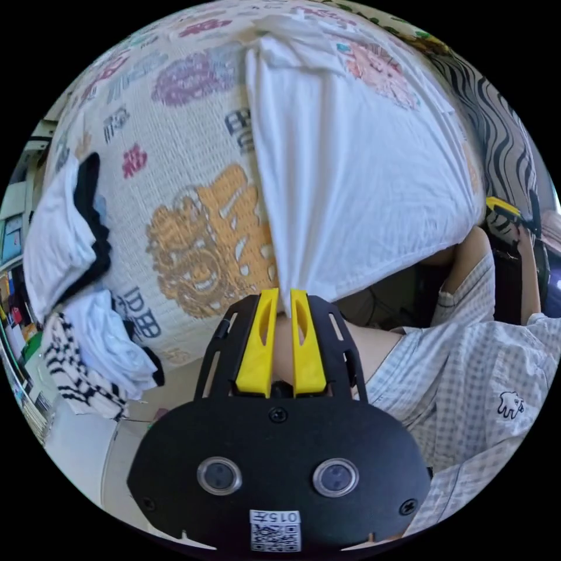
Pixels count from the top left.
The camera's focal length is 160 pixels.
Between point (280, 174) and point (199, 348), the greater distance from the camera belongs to point (199, 348).
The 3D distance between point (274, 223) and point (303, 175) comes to 7.8 cm.
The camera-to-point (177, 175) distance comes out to 15.9 cm.
